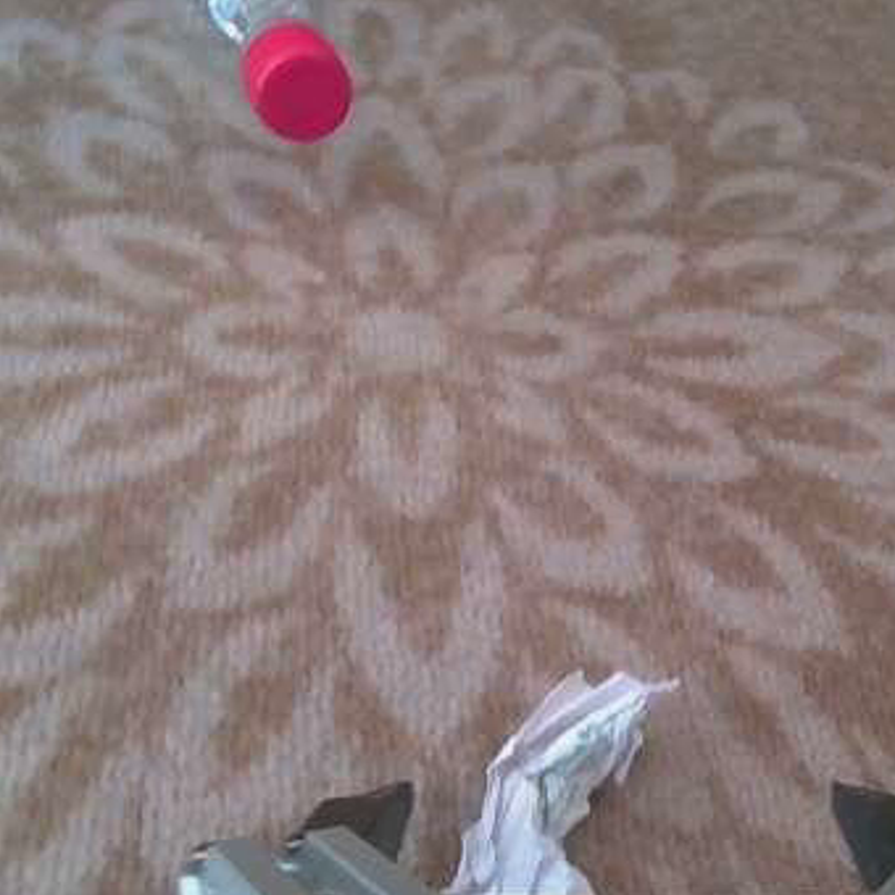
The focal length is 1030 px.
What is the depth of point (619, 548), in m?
0.28
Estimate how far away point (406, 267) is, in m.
0.33
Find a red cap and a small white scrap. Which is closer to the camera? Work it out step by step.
Red cap: at (298, 80), depth ≈ 30.9 cm
Small white scrap: at (583, 738), depth ≈ 22.5 cm
Depths: 22.5 < 30.9
Closer: small white scrap
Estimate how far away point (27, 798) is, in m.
0.21
